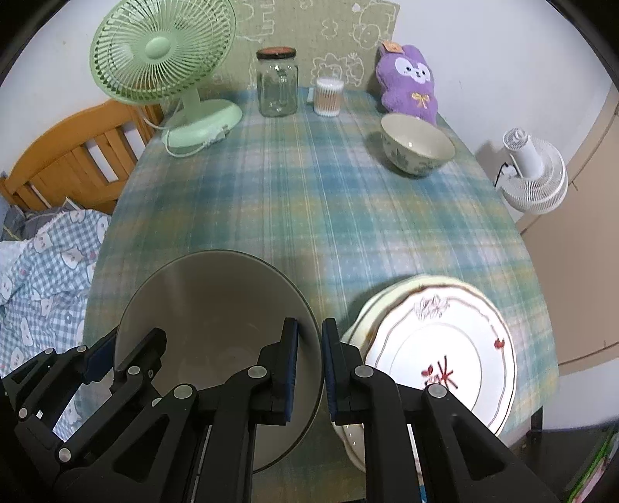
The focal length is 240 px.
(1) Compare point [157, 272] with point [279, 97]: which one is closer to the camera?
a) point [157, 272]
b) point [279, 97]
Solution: a
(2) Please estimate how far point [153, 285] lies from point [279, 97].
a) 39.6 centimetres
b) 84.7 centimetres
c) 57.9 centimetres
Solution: a
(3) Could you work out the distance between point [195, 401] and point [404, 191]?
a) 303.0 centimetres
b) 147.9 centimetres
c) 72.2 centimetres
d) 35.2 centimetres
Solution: d
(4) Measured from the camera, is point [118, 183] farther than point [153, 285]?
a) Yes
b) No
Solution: a
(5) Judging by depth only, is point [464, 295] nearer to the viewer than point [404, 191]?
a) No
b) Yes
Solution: b
